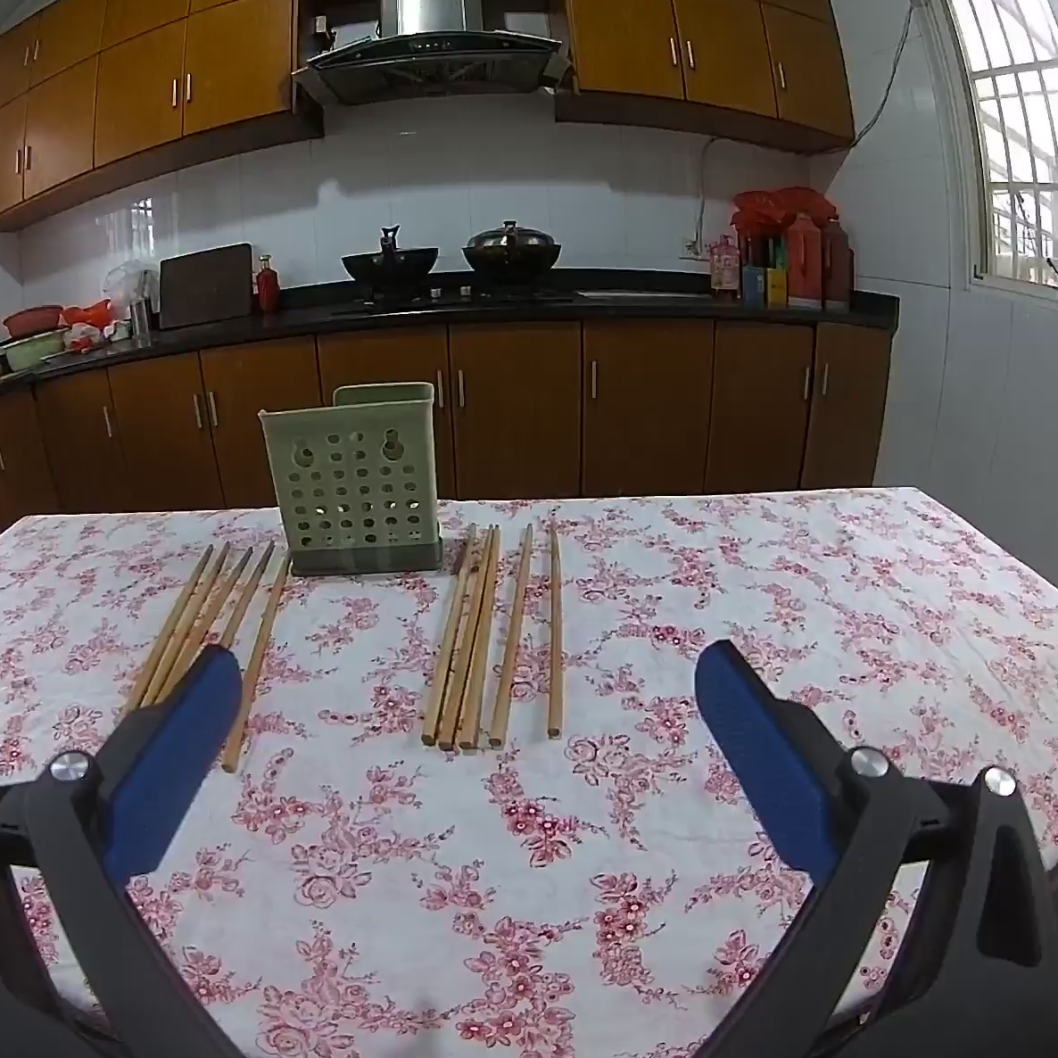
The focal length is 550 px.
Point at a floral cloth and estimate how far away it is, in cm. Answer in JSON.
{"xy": [366, 900], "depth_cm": 18.9}
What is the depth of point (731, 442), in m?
1.626
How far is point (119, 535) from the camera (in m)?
0.521
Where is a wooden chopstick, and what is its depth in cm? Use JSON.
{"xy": [524, 554], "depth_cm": 46.8}
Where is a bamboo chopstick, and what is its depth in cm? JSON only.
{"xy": [455, 607], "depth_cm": 39.8}
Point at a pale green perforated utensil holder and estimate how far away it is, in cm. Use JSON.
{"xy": [351, 469], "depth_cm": 41.5}
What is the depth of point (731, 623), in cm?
35.8
